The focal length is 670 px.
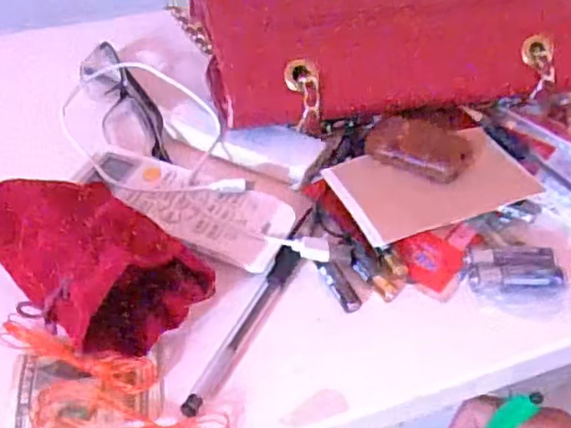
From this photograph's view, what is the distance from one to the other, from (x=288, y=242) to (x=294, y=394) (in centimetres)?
8.2

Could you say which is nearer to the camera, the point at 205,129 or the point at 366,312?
the point at 366,312

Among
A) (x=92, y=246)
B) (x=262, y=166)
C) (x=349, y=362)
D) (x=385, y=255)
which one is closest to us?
(x=92, y=246)

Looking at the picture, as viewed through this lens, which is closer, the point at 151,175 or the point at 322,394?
the point at 322,394

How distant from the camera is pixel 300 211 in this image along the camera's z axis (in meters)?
0.384

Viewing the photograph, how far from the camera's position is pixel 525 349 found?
328 millimetres

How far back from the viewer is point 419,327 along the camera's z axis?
0.336 metres

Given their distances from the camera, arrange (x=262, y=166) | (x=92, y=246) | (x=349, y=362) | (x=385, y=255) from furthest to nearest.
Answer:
(x=262, y=166)
(x=385, y=255)
(x=349, y=362)
(x=92, y=246)

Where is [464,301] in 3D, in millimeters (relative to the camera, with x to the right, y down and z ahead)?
(91, 45, 345)

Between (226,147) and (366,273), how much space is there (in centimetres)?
12.2

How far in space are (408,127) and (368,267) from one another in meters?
0.095

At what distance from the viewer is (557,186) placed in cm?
40.0

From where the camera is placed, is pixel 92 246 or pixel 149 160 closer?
pixel 92 246

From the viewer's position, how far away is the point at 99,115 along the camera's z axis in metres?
0.435

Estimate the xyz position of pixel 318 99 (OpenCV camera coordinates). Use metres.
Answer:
(0.020, -0.069, 0.405)

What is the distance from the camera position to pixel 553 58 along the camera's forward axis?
440 millimetres

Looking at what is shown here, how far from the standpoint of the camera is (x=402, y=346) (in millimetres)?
328

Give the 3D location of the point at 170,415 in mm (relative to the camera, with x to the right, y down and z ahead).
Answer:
(-51, 89, 294)

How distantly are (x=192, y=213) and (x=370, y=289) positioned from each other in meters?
0.103

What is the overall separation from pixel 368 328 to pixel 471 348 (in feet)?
0.164

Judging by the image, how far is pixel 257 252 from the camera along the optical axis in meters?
0.347

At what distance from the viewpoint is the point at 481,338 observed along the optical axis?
1.087 feet

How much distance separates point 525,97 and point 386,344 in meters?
0.209
